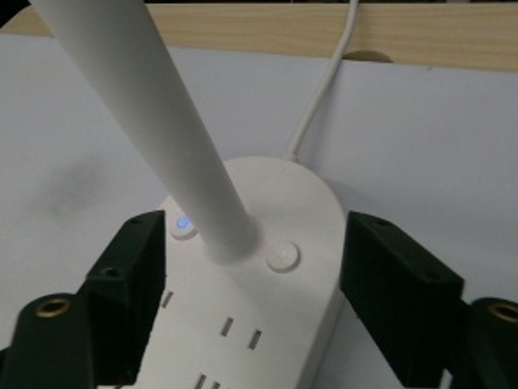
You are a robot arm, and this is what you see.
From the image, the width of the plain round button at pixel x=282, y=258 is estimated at 1.4 centimeters.
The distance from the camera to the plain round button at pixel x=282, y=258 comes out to 15.9 centimeters.
